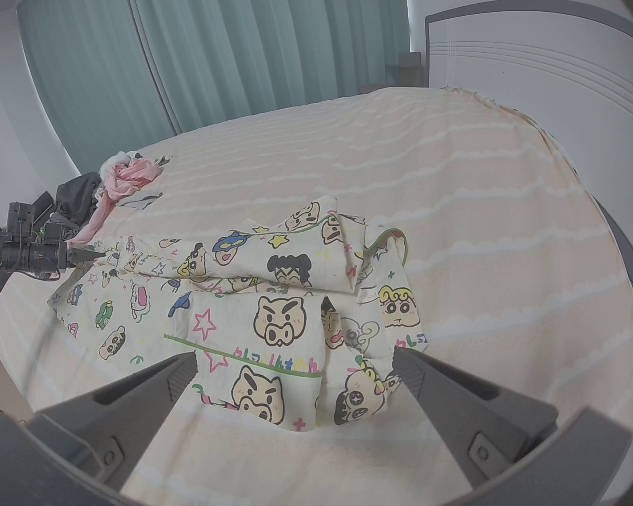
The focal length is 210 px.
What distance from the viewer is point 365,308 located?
19.8 cm

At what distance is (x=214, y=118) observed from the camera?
49.49 inches

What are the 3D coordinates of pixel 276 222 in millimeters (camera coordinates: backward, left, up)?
(-305, 59, 46)

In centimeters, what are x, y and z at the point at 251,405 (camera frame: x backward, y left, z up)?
(-13.1, 4.6, -11.5)

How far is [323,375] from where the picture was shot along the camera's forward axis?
0.135 meters

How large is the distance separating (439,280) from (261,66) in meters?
1.546

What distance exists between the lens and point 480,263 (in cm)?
18.8

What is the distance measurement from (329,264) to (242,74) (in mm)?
1538

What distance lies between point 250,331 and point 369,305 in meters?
0.113

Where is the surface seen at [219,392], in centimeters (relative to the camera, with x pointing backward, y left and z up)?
(-14.1, 7.6, -11.6)

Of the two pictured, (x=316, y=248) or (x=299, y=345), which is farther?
(x=316, y=248)

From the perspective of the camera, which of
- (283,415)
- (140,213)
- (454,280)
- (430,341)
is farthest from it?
(140,213)

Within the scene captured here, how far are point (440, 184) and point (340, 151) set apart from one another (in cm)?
23.7

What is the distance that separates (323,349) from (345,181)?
28.4 centimetres

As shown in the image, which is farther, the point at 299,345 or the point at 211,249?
the point at 211,249

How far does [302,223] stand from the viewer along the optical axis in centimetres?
24.7

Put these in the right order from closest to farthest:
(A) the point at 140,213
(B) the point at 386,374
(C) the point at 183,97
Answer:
1. (B) the point at 386,374
2. (A) the point at 140,213
3. (C) the point at 183,97

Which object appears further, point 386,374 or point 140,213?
point 140,213

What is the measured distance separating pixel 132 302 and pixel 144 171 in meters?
0.557

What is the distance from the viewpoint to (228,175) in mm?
449

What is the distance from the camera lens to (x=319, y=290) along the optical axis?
216mm

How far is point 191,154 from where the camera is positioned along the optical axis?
669 millimetres

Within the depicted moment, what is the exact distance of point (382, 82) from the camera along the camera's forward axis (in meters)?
1.189
